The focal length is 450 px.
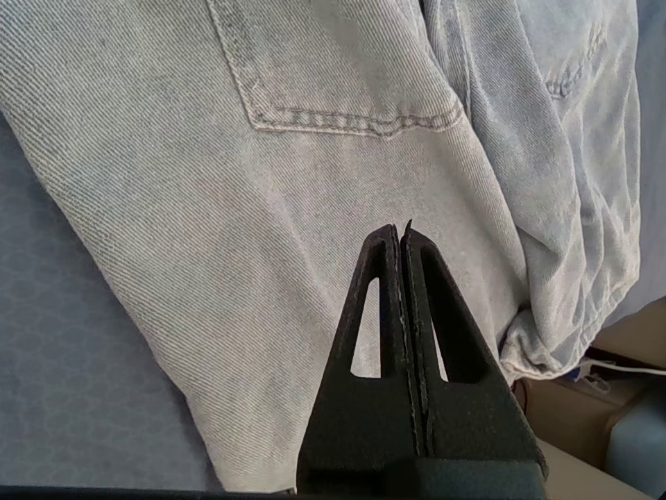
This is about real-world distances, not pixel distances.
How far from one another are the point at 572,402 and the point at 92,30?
4.553 ft

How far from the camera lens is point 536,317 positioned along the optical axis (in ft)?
1.078

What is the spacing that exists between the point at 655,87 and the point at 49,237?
0.520 meters

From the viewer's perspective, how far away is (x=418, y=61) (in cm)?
19.9

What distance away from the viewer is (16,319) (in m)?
0.152

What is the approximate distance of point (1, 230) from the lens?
0.146 meters

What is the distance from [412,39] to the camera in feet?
0.645

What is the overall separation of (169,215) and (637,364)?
1.377 metres

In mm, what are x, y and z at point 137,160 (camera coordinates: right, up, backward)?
(-66, 30, -157)

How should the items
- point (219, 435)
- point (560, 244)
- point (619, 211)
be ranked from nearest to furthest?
point (219, 435) < point (560, 244) < point (619, 211)

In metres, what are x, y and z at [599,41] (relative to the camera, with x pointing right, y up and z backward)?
(0.190, 0.149, -0.311)

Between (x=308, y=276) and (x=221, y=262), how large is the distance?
0.150ft

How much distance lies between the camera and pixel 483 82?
0.830ft

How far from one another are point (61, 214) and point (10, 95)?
0.039 meters

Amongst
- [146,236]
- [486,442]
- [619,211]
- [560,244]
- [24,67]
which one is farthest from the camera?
[619,211]

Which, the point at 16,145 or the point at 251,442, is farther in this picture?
the point at 251,442

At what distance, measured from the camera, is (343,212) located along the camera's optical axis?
0.225 meters

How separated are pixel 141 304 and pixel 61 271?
2.8cm

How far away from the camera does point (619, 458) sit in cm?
110.8

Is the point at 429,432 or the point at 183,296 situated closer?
the point at 429,432

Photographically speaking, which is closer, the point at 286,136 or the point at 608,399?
the point at 286,136

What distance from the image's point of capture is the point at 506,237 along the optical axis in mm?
288

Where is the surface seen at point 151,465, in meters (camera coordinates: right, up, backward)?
(-0.076, -0.090, -0.192)
